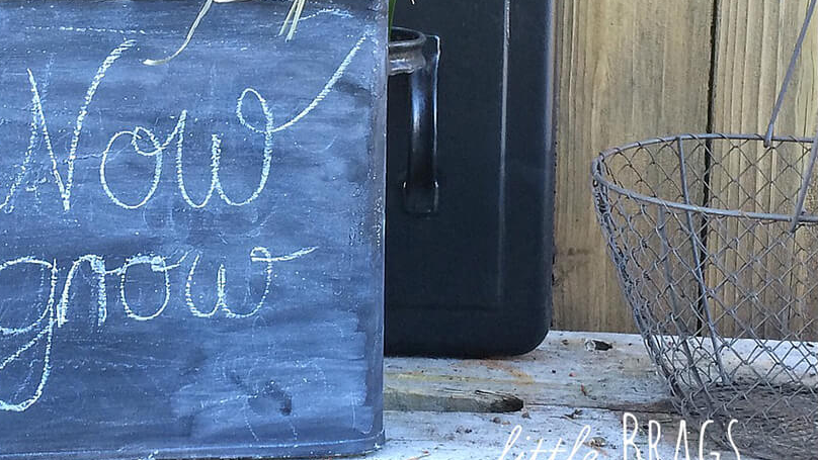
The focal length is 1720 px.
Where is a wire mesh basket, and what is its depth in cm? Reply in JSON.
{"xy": [723, 278], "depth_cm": 96.8}
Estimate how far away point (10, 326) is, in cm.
78.7
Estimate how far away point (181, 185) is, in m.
0.787
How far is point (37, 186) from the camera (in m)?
0.782
